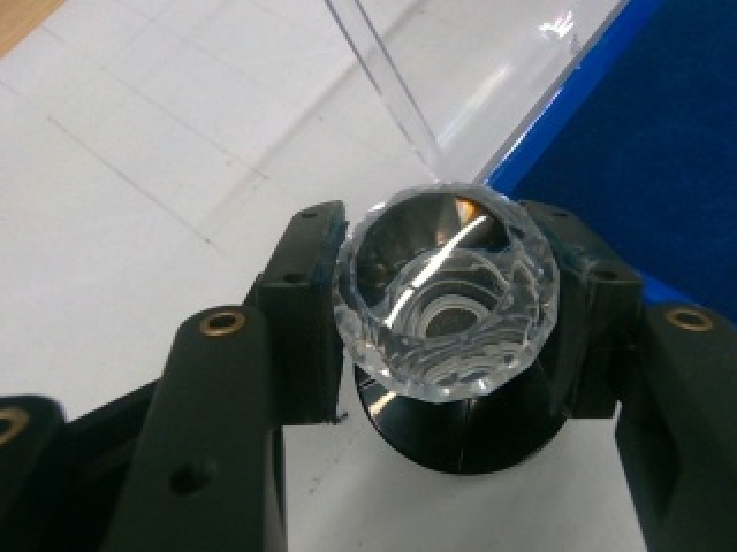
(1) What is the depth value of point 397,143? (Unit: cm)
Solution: ~17.4 cm.
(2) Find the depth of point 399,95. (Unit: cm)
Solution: ~18.1 cm.
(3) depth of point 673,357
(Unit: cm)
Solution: ~6.6 cm.
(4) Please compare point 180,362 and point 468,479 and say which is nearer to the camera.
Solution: Point 180,362.
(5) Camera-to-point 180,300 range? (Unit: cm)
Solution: ~17.0 cm.
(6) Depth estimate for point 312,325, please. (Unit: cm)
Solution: ~8.2 cm.
